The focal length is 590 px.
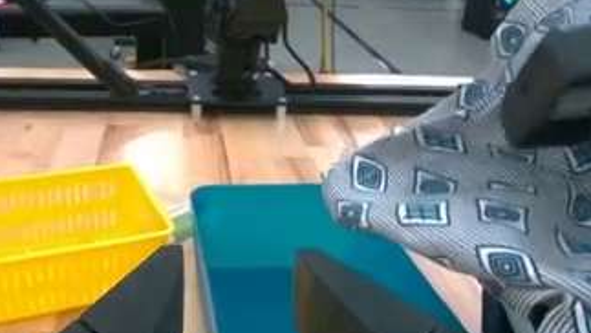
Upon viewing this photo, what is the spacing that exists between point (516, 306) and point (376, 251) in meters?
0.21

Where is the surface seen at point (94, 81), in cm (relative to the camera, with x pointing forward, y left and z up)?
(76.0, 26.8, 11.4)

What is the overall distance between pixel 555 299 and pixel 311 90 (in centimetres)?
63.9

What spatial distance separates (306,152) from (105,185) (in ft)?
0.89

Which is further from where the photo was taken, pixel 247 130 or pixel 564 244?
pixel 247 130

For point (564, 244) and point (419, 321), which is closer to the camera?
point (419, 321)

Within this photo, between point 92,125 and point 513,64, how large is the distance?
53.6 cm

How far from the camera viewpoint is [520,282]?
0.689 feet

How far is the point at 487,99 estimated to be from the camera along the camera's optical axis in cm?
25.7

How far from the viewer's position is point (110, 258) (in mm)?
373

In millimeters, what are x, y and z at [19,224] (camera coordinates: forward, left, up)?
(431, 213, -45)

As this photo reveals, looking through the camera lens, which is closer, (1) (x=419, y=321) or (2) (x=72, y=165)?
(1) (x=419, y=321)

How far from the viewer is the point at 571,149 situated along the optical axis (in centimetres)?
25.0

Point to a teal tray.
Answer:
(284,297)

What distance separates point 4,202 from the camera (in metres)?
0.42

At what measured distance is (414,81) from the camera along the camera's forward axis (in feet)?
3.02

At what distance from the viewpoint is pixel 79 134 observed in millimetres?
652

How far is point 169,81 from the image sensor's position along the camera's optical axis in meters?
0.80
